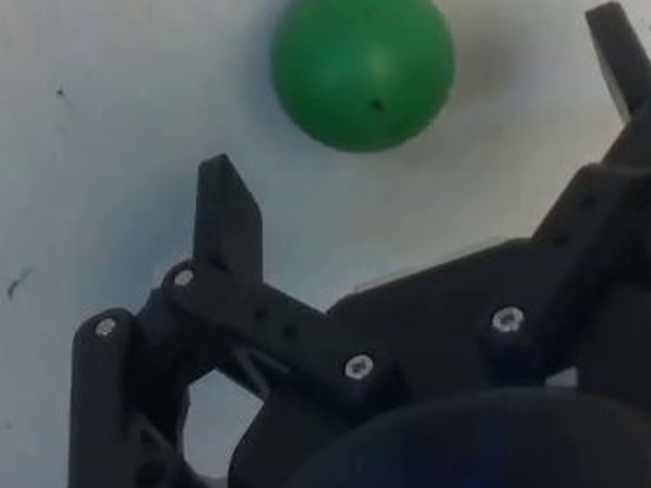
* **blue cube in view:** No
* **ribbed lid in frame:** No
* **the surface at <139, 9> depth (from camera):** 27.0 centimetres
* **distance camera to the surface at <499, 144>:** 30.2 centimetres
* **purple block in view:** No
